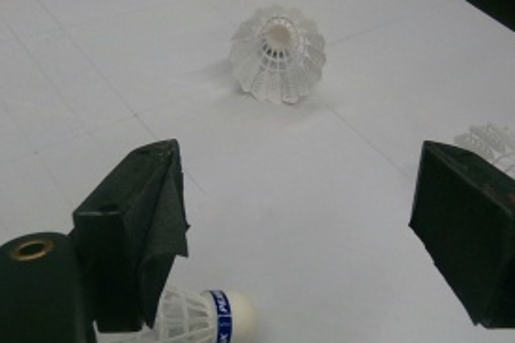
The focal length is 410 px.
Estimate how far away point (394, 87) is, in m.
0.328
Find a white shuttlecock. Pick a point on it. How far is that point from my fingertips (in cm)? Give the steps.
Where the fingertips would meet: pixel (297, 179), depth ≈ 10.8 cm
White shuttlecock: pixel (278, 57), depth ≈ 28.9 cm
Ahead = object depth − fingertip depth = 28.9 − 10.8 = 18.1 cm
Right of the fingertips ≈ -0.6 cm
Down from the fingertips ≈ -9.5 cm
Total distance = √(ahead² + right² + down²) = √(18.1² + (-0.6)² + (-9.5)²) = 20.5 cm
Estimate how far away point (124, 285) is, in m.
0.078
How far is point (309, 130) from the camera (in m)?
0.278
